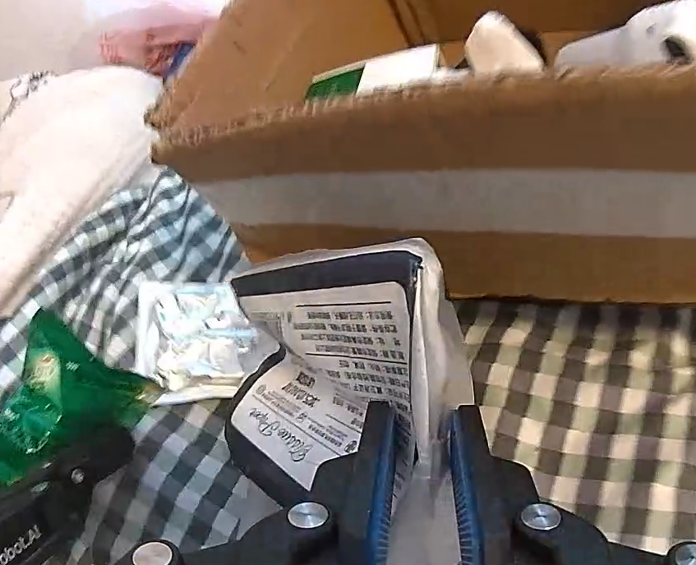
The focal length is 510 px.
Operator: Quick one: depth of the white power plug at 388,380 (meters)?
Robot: This image doesn't seem to have a white power plug in it.
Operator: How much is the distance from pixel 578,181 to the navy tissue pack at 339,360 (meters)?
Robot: Pixel 578,181 and the navy tissue pack at 339,360 sit about 0.081 metres from each other.
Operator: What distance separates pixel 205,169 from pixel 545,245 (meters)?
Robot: A straight line from pixel 205,169 to pixel 545,245 would be 0.120 metres long.
